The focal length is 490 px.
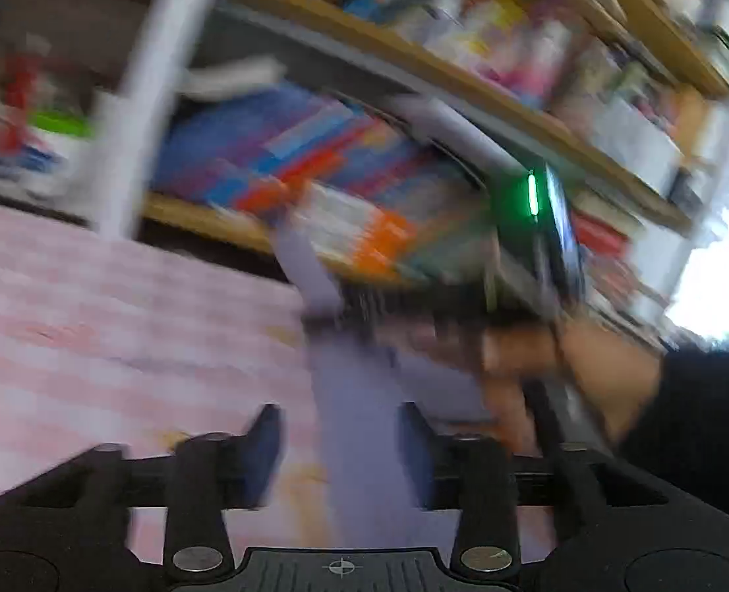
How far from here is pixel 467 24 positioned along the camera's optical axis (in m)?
0.638

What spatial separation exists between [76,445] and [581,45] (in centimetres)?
87.1

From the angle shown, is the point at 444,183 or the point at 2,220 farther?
the point at 444,183

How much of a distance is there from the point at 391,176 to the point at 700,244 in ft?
2.204

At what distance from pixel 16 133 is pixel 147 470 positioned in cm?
55.6

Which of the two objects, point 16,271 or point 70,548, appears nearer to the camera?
point 70,548

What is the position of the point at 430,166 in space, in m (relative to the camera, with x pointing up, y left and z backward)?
(0.189, -0.096, -0.698)

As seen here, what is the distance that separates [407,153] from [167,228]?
34.7cm

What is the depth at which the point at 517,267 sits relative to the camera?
27.9 centimetres

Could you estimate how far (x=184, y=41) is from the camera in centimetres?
45.1

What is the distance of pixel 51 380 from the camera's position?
0.230 meters

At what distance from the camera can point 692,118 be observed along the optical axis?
78.3 centimetres

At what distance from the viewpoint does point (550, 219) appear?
0.263 metres

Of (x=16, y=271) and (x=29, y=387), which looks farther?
(x=16, y=271)

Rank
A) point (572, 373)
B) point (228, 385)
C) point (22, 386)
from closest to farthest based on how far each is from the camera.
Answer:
1. point (22, 386)
2. point (572, 373)
3. point (228, 385)

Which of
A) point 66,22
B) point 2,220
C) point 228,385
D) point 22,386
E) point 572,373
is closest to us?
point 22,386

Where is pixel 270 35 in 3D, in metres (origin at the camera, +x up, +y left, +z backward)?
(0.398, 0.140, -0.668)

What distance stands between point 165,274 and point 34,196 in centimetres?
24.2

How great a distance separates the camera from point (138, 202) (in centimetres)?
50.0

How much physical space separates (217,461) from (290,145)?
58.7cm

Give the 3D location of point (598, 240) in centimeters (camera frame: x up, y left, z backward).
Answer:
(10.5, -45.1, -86.7)

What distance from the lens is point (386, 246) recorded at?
657 mm

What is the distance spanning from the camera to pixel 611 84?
0.665m
